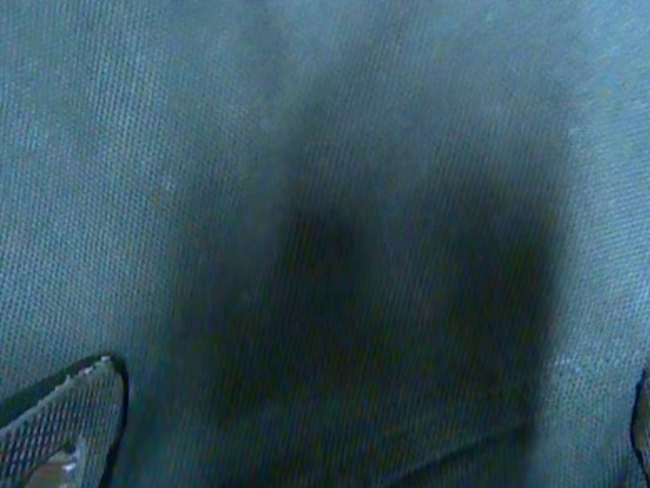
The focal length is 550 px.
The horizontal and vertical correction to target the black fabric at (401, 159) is 0.004 m right and 0.036 m up.
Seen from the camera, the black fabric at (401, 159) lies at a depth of 0.096 m.
